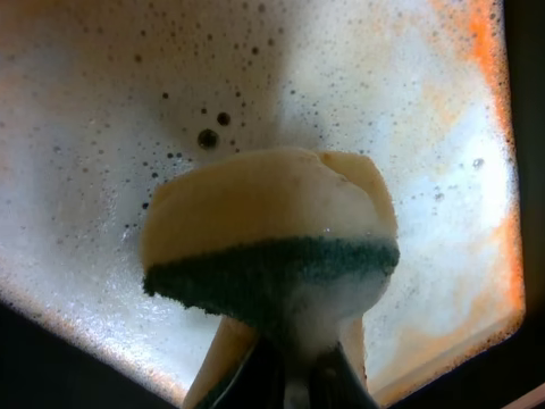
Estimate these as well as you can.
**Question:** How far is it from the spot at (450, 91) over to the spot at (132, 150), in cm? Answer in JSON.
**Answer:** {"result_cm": 10.2}

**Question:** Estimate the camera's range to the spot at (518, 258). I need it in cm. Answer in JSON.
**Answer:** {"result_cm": 17.8}

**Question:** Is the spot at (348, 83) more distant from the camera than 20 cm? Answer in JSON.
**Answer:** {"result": false}

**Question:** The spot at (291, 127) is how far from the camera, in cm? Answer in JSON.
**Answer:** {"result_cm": 11.2}

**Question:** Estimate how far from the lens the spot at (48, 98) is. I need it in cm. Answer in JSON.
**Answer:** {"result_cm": 9.1}

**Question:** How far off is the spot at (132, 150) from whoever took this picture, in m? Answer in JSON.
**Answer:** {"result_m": 0.103}

